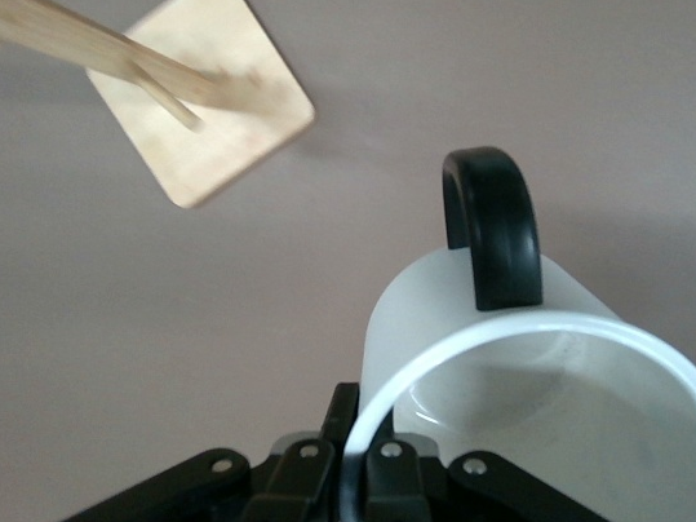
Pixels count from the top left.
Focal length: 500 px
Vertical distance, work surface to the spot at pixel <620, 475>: 31.3 centimetres
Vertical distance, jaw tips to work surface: 30.5 centimetres
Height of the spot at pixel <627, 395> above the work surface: 30.8 centimetres
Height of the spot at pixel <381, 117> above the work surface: 0.0 centimetres
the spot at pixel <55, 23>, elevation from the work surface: 20.6 centimetres
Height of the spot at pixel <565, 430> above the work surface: 28.7 centimetres
